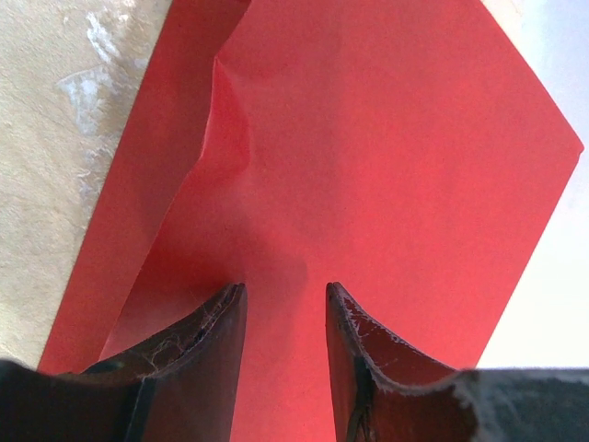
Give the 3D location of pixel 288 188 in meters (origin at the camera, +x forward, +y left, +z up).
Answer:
(0.154, 0.002, 0.013)

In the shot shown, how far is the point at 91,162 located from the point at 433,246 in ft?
0.534

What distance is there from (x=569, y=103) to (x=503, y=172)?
0.174m

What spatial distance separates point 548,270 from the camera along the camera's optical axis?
0.383 metres

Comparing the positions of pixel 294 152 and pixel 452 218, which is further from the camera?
pixel 452 218

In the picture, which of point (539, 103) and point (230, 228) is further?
point (539, 103)

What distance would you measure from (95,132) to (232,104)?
0.061m

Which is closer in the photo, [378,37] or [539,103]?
[378,37]

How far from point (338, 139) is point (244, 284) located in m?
0.068

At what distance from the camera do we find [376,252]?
0.185 meters

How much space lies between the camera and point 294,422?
0.191 m

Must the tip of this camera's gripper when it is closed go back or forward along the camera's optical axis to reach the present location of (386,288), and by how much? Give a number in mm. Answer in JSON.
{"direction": "forward", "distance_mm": 47}

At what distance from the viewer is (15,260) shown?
0.155 metres

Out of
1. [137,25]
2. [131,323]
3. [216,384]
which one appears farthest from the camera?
[137,25]

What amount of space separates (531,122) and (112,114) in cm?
20.6

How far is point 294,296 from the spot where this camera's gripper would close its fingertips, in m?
0.021

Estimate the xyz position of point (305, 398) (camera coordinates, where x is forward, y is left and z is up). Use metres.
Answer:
(0.189, -0.005, -0.085)

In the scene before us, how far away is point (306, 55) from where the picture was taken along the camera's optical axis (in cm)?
14.8

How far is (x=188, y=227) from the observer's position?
13.3 cm

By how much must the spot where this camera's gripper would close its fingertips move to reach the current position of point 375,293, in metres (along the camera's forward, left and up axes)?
(0.044, -0.043, -0.010)

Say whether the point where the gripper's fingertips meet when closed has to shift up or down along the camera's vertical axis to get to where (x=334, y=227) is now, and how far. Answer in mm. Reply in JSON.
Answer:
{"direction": "up", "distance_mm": 22}

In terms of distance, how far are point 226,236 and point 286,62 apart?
67 mm

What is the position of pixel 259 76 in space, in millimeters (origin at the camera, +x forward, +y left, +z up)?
(143, 13, 52)

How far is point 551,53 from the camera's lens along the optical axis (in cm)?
31.9

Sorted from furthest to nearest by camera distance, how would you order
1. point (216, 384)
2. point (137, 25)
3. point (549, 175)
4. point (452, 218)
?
point (549, 175) → point (452, 218) → point (137, 25) → point (216, 384)

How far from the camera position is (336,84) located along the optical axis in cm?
15.6

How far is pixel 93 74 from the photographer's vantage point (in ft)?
0.500
